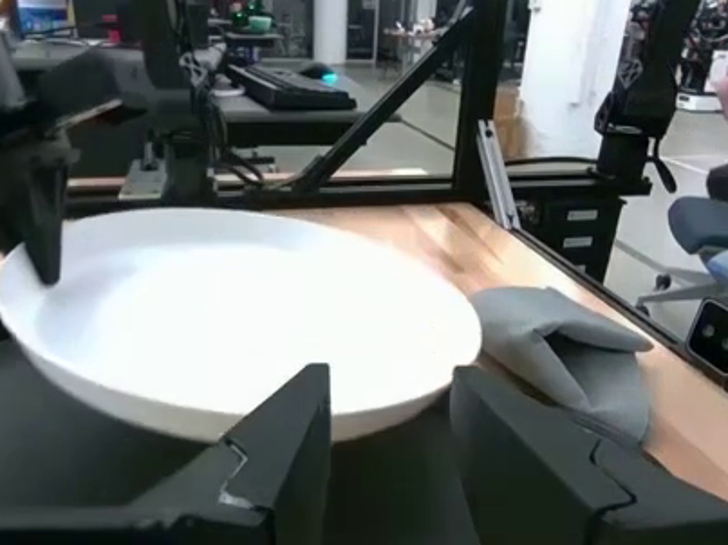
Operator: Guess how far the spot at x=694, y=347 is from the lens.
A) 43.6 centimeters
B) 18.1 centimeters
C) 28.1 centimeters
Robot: A
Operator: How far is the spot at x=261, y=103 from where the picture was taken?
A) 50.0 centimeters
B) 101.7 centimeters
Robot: B
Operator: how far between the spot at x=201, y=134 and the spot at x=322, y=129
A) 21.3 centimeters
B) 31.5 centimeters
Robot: B
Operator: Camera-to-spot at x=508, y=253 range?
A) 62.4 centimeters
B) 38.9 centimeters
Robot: A
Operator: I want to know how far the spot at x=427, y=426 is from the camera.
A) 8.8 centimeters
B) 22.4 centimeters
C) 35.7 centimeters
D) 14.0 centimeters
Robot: C
